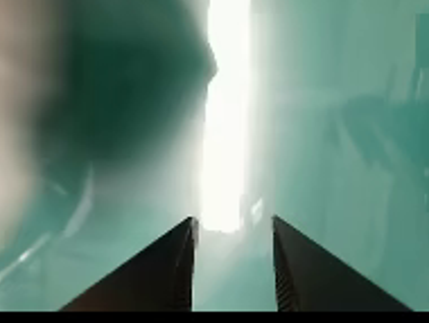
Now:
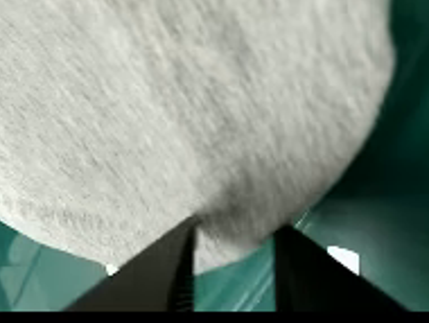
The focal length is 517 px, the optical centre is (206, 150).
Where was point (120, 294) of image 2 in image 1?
on the gripper
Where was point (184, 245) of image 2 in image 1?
on the gripper
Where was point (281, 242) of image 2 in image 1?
on the gripper
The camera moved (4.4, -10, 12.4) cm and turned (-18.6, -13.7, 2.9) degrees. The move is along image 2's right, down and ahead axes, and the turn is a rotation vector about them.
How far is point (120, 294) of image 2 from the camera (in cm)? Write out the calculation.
Same point in image 1: it moves with the camera, so can't triangulate
Estimated depth ≈ 11.2 cm
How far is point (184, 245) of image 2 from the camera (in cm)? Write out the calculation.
Same point in image 1: it moves with the camera, so can't triangulate
Estimated depth ≈ 14.4 cm
